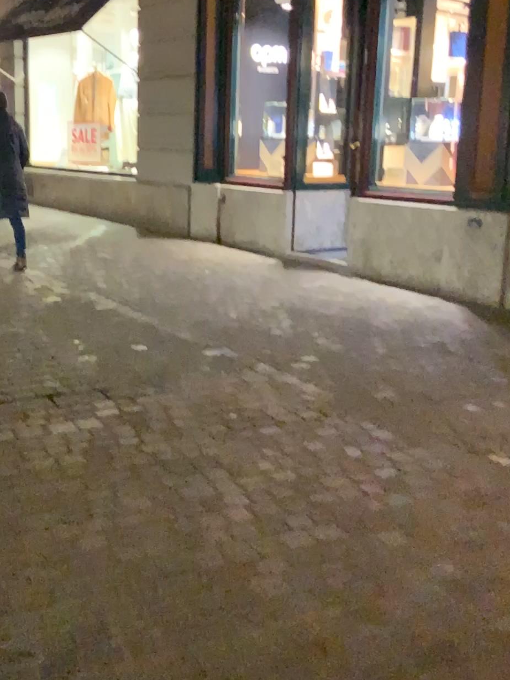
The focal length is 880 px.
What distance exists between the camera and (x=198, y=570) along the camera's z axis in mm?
2604

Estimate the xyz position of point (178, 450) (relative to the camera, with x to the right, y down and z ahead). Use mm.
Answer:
(-306, 438, 3509)

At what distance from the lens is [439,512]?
3.13 meters

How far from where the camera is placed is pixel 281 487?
324cm

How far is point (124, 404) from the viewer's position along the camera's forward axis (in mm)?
3982

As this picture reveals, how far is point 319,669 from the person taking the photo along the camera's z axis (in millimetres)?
2190

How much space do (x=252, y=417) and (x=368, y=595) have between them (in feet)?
4.93

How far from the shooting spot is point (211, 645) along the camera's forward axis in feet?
7.39

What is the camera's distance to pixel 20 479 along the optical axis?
314cm

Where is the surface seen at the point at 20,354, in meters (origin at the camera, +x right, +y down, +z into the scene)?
(-1.25, 0.08, 4.64)

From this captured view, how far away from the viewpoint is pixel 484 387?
4.62 m

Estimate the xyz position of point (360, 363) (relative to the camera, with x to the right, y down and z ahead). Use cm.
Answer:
(59, 13, 496)

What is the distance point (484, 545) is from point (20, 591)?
1.46m

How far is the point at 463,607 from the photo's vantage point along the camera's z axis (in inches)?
99.7
